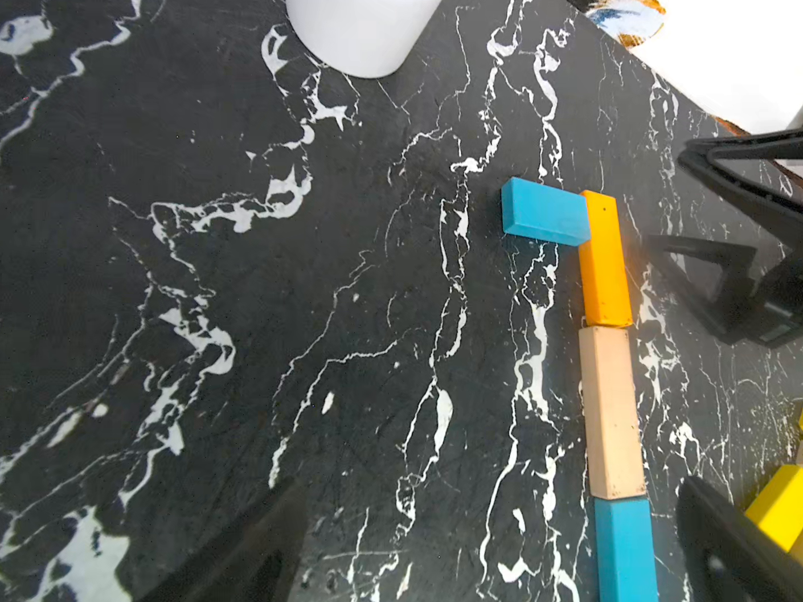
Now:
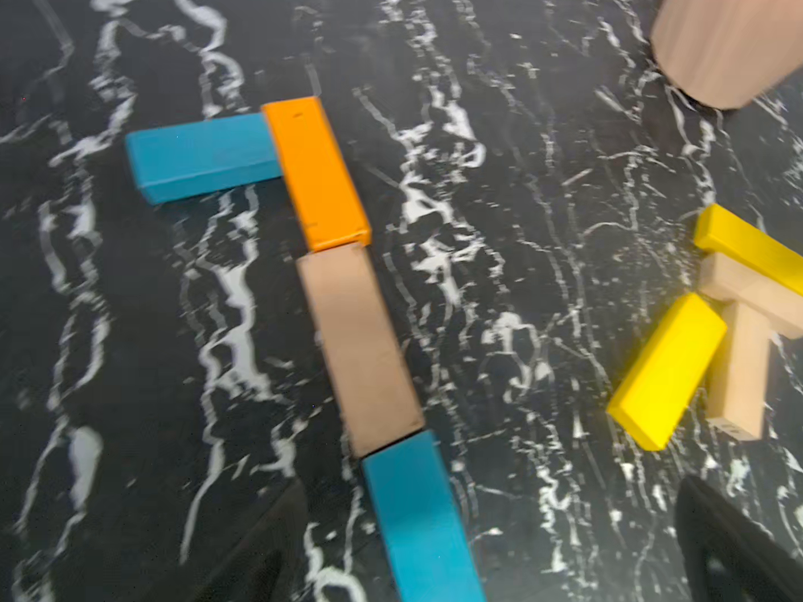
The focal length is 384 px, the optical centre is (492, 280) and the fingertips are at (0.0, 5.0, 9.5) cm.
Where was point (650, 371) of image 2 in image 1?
[772, 518]
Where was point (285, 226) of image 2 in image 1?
[572, 288]
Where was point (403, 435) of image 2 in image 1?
[633, 496]
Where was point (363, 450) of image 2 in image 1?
[610, 495]
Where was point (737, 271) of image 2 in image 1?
out of view
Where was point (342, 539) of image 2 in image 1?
[573, 552]
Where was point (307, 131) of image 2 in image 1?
[607, 226]
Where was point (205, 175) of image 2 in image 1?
[548, 231]
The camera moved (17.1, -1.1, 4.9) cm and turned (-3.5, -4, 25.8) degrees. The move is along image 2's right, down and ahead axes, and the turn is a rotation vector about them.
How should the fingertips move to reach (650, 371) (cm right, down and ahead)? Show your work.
Match in image 1: (772, 518)
Lens distortion: small
Corrected for the turn = (772, 518) rotated by (3.5, 4, -25.8) degrees = (882, 347)
Parallax in x = 882 - 650 = 232 px
Pixels from centre = 882 - 492 = 390 px
Depth = (focal length * move right - pixels from centre * move ahead) / parallax = (384 * 17.1 - 390 * 4.9) / 232 = (6566.4 - 1911) / 232 = 4655.4 / 232 = 20.1 cm
Right of the camera ~ 8.3 cm
Down from the camera ~ 4.5 cm
From the fingertips = (right, down, depth) - fingertips = (8.3, 4.5, 20.1) - (0.0, 5.0, 9.5) = (8.3, -0.5, 10.6) cm
Between the fingers? no
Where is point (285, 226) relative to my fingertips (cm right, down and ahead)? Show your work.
Match in image 1: (572, 288)
Lens distortion: small
Corrected for the turn = (572, 288) rotated by (3.5, 4, -25.8) degrees = (590, 223)
Parallax in x = 590 - 285 = 305 px
Pixels from centre = 590 - 492 = 98 px
Depth = (focal length * move right - pixels from centre * move ahead) / parallax = (384 * 17.1 - 98 * 4.9) / 305 = (6566.4 - 480.2) / 305 = 6086.2 / 305 = 20.0 cm
Right of the camera ~ -10.8 cm
Down from the camera ~ -2.6 cm
From the fingertips = (right, down, depth) - fingertips = (-10.8, -2.6, 20.0) - (0.0, 5.0, 9.5) = (-10.8, -7.6, 10.5) cm
Between the fingers? no
